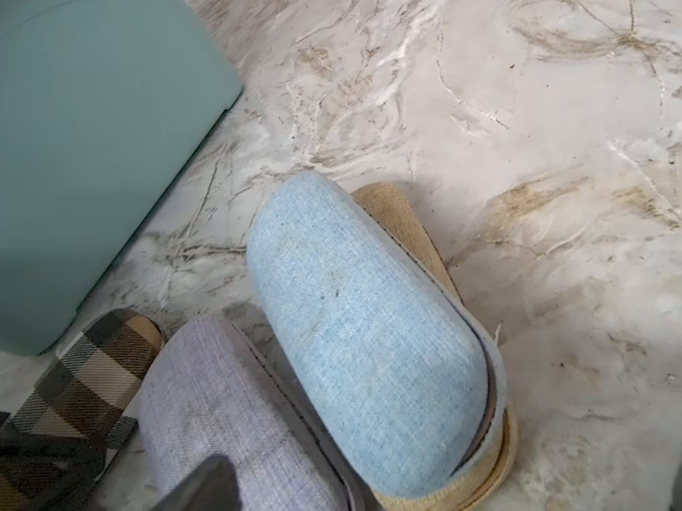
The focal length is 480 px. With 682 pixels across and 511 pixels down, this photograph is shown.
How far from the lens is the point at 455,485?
17.3 centimetres

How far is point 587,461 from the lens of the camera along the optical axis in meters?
0.174

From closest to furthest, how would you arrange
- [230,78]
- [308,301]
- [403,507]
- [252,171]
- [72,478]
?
1. [403,507]
2. [308,301]
3. [72,478]
4. [252,171]
5. [230,78]

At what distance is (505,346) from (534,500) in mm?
58

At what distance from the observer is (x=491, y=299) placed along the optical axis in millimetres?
228

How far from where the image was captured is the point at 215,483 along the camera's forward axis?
9.9 cm

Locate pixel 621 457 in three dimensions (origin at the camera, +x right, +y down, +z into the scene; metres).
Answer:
(0.103, 0.070, 0.167)

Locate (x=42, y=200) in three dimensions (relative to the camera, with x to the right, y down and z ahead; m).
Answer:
(-0.191, -0.038, 0.377)

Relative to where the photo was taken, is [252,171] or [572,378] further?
[252,171]

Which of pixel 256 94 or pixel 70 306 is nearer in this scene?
pixel 70 306

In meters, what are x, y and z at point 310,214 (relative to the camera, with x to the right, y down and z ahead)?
(-0.012, -0.018, 0.226)

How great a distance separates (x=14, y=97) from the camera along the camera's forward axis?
13.76 inches

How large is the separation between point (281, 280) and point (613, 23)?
0.815ft

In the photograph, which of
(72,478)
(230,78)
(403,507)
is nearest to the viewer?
(403,507)

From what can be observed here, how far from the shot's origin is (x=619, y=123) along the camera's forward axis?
0.232m

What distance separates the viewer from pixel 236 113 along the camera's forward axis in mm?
460

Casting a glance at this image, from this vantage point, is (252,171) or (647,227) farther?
(252,171)

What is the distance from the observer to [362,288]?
0.185 meters

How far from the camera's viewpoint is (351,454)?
17.1cm

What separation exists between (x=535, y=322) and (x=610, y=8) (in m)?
0.211

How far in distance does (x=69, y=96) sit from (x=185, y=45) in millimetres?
95

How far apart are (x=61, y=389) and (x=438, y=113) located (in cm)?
26.3

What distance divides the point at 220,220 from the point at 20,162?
0.121 m
